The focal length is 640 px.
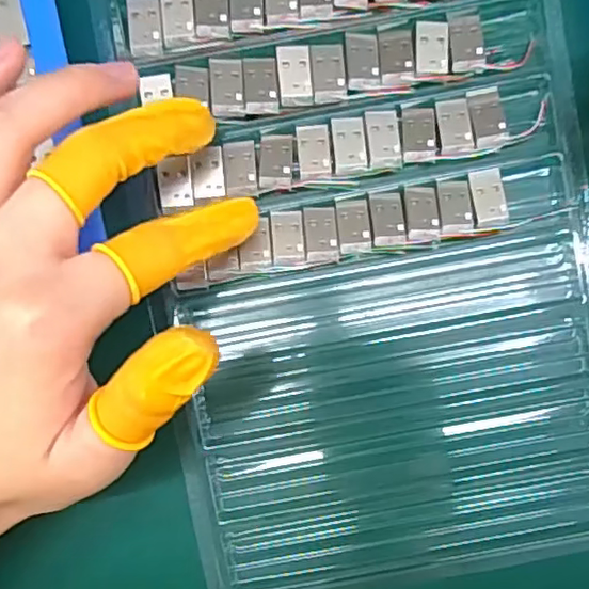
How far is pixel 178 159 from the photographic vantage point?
246 millimetres

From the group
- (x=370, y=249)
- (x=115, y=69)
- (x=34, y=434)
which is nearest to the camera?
(x=34, y=434)

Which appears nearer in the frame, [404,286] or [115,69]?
[115,69]

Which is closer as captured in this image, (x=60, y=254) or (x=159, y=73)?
(x=60, y=254)

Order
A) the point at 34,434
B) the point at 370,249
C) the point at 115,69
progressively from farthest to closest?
1. the point at 370,249
2. the point at 115,69
3. the point at 34,434

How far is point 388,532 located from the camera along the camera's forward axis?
244mm

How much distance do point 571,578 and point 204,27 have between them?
0.810 ft

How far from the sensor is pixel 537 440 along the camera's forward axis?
0.791 ft

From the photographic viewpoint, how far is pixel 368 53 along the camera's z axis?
24.4 cm

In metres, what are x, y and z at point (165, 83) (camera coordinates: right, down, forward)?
(-0.045, -0.073, 0.248)

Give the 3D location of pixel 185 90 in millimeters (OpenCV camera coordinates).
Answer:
(-38, -70, 246)

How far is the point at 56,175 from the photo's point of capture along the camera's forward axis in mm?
185

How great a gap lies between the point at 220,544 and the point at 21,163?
5.76 inches

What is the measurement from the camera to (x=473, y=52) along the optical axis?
243mm

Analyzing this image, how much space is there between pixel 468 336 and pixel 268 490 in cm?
9.9

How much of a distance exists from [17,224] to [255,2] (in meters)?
0.123

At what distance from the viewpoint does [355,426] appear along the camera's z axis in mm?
251

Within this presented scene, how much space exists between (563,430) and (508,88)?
129 mm

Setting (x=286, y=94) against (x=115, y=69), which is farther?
(x=286, y=94)

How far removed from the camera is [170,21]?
250 mm

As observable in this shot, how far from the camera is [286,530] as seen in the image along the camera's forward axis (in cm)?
24.2

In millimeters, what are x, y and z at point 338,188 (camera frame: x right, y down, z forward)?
(17, -37, 243)

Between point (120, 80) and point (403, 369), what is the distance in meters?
0.140
